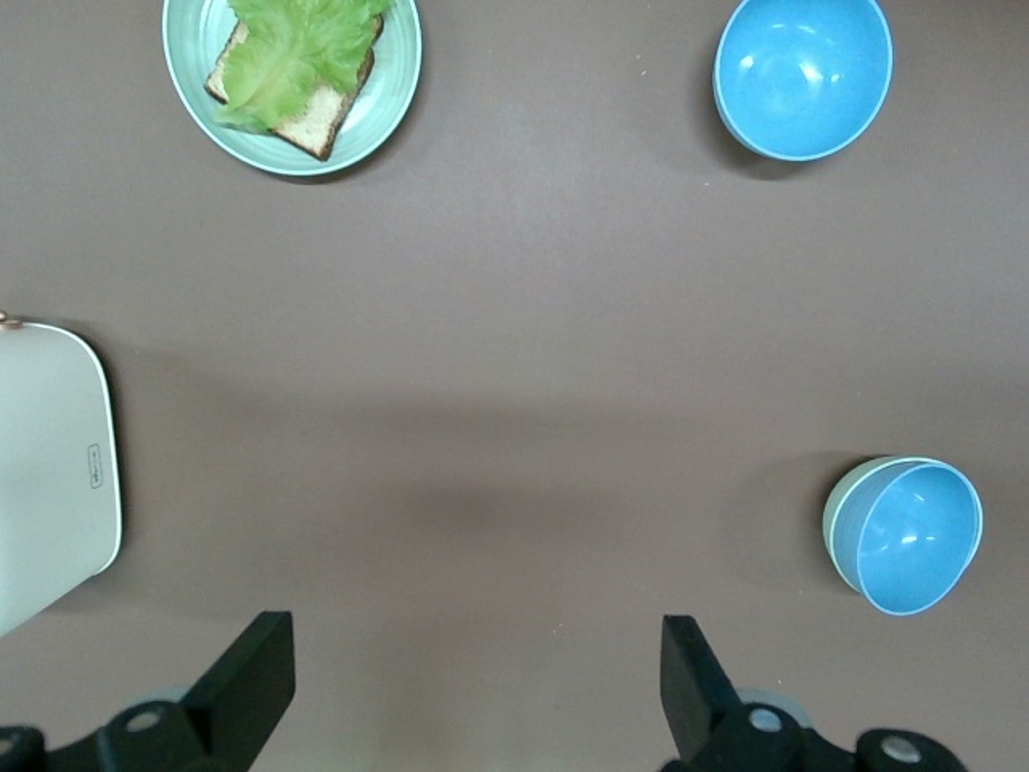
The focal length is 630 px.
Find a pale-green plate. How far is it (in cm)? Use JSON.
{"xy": [198, 24], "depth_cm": 49.2}
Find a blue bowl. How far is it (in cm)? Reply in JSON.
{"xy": [801, 65], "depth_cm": 50.7}
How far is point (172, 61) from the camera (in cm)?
48.5
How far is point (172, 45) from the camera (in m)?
0.486
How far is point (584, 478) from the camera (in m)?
0.578
